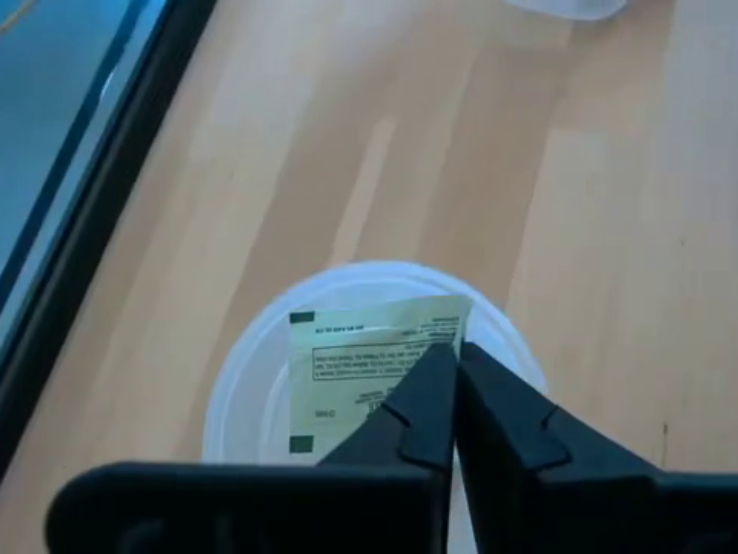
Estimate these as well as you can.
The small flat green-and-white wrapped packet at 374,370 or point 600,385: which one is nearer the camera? small flat green-and-white wrapped packet at 374,370
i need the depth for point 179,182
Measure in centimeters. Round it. 31
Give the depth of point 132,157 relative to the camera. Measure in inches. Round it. 13
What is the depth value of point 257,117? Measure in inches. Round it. 12
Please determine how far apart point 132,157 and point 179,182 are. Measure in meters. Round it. 0.04
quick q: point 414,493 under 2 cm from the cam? No.
